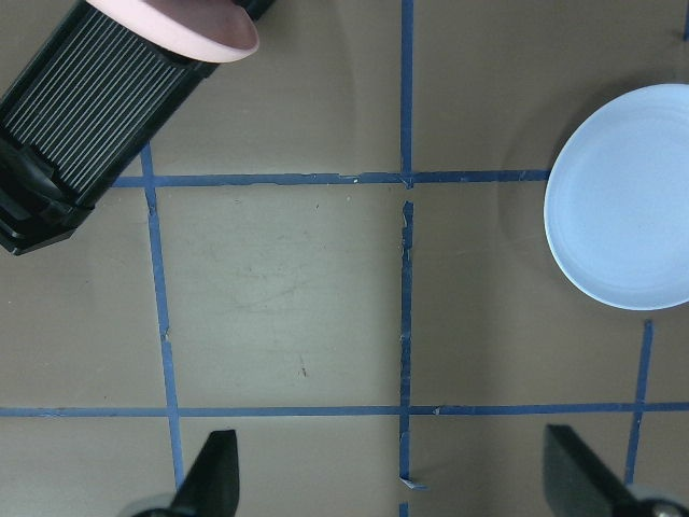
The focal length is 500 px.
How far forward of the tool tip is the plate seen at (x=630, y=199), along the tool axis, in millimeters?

314 millimetres

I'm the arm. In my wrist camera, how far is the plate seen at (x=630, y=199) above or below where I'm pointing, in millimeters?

79 millimetres up

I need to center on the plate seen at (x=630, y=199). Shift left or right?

Right

